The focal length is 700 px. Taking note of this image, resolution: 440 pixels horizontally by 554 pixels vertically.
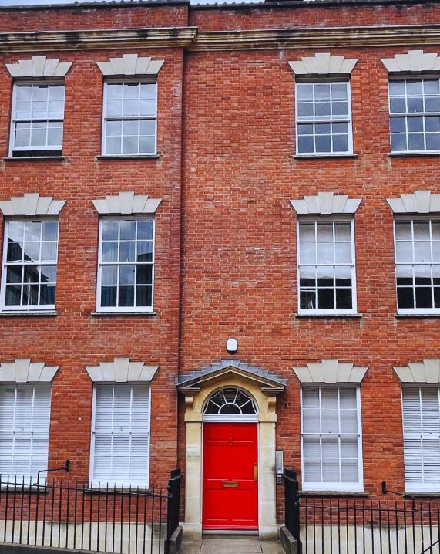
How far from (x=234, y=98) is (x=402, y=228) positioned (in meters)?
4.52

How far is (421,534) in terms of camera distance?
1168 centimetres

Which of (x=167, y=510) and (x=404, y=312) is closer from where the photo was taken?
(x=167, y=510)

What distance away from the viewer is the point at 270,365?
13.9 meters

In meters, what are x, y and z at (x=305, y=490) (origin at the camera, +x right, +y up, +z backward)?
(1.63, -4.07, -13.40)

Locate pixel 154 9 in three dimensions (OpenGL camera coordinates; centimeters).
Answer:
(-145, 592, -1532)

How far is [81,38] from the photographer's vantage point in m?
15.0

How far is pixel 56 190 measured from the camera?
48.0 feet

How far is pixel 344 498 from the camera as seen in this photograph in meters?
13.2

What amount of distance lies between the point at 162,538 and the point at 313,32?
421 inches

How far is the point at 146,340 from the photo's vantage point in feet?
45.7

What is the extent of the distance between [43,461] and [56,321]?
2757 mm

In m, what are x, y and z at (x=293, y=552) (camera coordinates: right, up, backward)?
(1.18, -4.44, -11.33)

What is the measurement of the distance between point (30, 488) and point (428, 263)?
903 cm

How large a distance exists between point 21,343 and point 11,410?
1.35 m

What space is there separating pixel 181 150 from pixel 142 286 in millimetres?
3016

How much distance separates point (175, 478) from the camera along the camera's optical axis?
12.5m

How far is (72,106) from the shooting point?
1499 cm

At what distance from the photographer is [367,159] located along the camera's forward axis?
1464cm

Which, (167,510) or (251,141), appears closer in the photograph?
(167,510)
